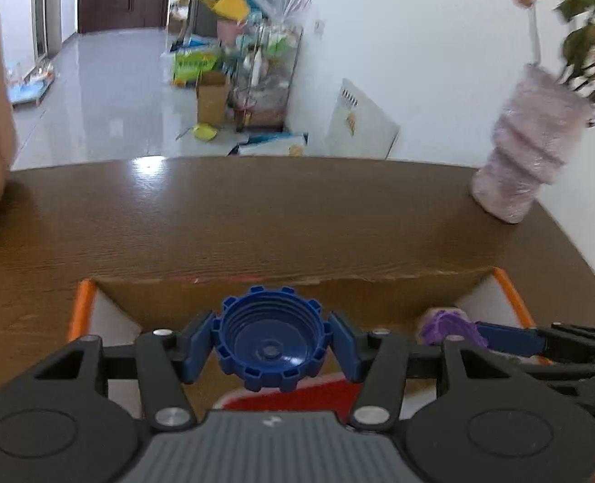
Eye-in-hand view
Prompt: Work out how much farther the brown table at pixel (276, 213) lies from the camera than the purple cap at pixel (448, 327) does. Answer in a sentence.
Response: The depth of the brown table at pixel (276, 213) exceeds that of the purple cap at pixel (448, 327) by 159 mm.

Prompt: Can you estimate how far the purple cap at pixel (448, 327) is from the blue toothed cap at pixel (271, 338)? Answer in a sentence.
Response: The distance separating the blue toothed cap at pixel (271, 338) and the purple cap at pixel (448, 327) is roughly 128 mm.

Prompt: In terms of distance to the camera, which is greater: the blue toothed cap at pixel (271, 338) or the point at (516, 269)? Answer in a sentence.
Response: Measured from the camera, the farther of the blue toothed cap at pixel (271, 338) and the point at (516, 269) is the point at (516, 269).

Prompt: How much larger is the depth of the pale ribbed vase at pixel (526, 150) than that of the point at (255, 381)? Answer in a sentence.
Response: The pale ribbed vase at pixel (526, 150) sits deeper in the scene than the point at (255, 381), by 267 mm.

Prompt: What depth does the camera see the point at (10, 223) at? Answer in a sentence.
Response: The estimated depth of the point at (10, 223) from the camera is 262 mm.

